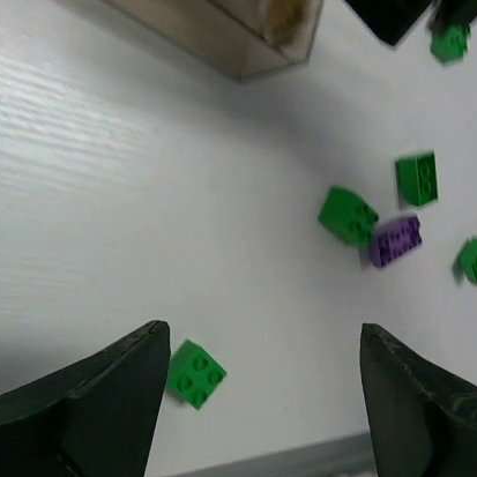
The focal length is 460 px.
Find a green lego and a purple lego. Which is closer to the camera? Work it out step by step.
Green lego: at (196, 374), depth ≈ 29.6 cm
Purple lego: at (396, 237), depth ≈ 41.3 cm
Comparison: 29.6 < 41.3
Closer to the camera: green lego
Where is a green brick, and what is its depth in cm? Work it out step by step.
Pixel: (415, 172)
Endpoints: (414, 156), (419, 206)
Apparent size = √((419 − 414)² + (206 − 156)²) = 50 px
Actual size ≈ 4.5 cm
Depth = focal length × actual size ÷ apparent size = 460 × 4.5 ÷ 50 = 41.4 cm
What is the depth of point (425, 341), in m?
0.505
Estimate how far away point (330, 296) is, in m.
0.396
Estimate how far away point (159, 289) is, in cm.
29.1
